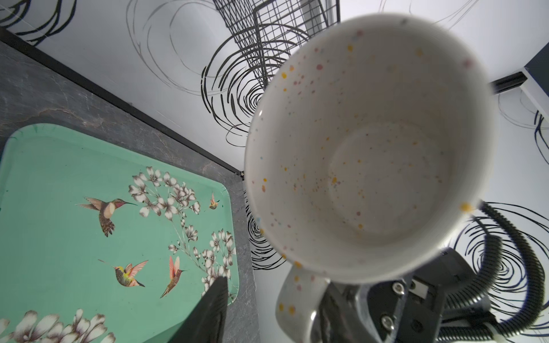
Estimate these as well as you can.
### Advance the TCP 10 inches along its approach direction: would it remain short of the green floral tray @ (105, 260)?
No.

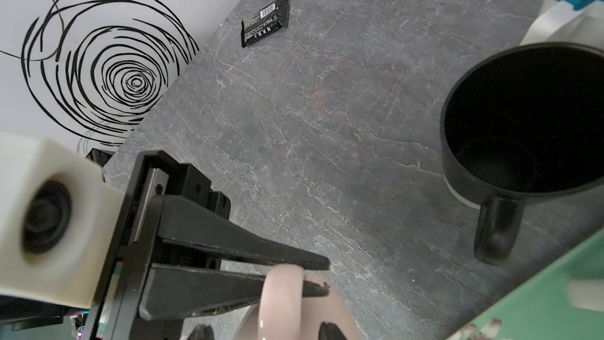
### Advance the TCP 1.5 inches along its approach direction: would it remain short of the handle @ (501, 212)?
Yes.

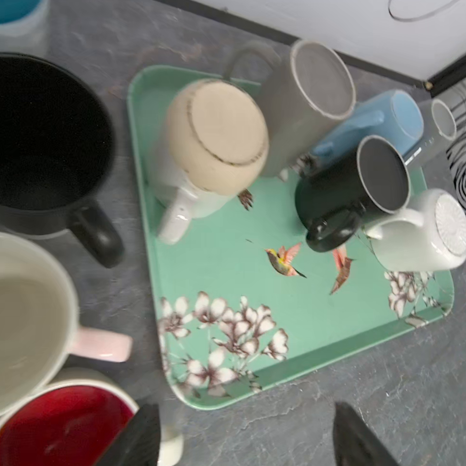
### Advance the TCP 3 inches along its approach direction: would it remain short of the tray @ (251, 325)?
Yes.

